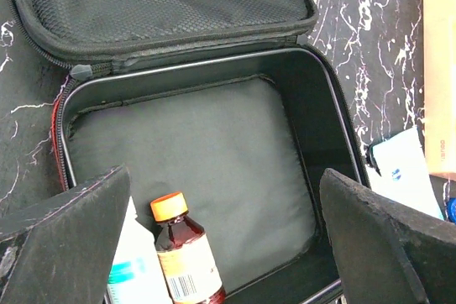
Any idea how wide the orange cap is? (Unit: cm) Use a full sentence. The true width of the orange cap is 1.9 centimeters.
Tell me the distance between the camera and the orange cap. (Unit: cm) Use a full sentence. The orange cap appears at a camera distance of 27.4 centimeters.
So how far is the white bottle at column 141, row 301 from the orange cap at column 170, row 206? (Unit: cm) Use a full sentence. The Euclidean distance from the white bottle at column 141, row 301 to the orange cap at column 170, row 206 measures 7.4 centimeters.
In this picture, how far from the camera is the white bottle? (Unit: cm) Use a full sentence. Seen from the camera, the white bottle lies at a depth of 24.6 centimeters.
Guess the length of the orange cap. (Unit: cm) Use a full sentence. Measured along its longest side, the orange cap is about 2.8 centimeters.
